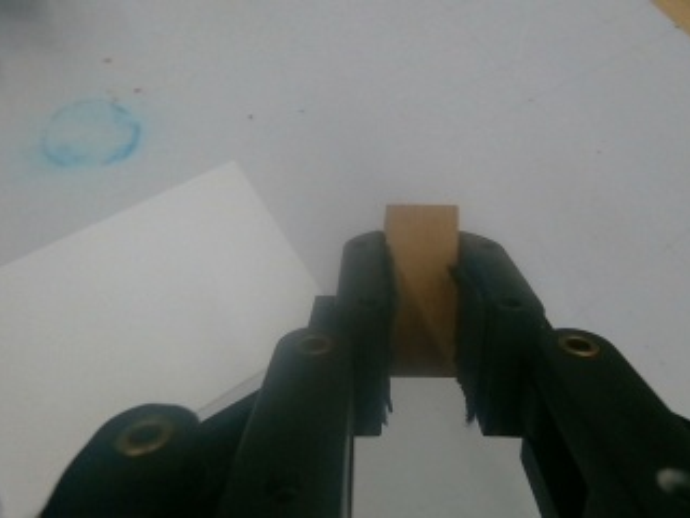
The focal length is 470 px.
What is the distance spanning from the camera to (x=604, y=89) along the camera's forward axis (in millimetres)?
294

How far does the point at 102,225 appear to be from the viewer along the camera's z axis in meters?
0.24

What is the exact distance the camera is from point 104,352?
213 mm

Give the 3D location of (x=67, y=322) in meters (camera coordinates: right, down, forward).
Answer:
(-0.123, 0.028, 0.218)

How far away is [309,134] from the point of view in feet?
0.88

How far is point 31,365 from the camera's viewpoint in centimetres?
21.0

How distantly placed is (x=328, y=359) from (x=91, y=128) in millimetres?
249

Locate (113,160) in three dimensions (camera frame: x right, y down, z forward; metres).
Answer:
(-0.120, -0.051, 0.254)

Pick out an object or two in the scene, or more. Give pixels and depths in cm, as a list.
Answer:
- small wooden block (421, 283): 9.7 cm

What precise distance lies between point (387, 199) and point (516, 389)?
0.601ft

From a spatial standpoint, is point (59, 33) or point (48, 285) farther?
point (59, 33)

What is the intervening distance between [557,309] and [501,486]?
0.292 feet

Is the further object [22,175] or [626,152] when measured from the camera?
[626,152]

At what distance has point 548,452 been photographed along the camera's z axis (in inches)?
2.60

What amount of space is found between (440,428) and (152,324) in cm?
13.8

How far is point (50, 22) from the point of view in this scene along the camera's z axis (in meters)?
0.29

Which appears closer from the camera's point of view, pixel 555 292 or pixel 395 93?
pixel 555 292

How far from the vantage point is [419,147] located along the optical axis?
0.875 feet
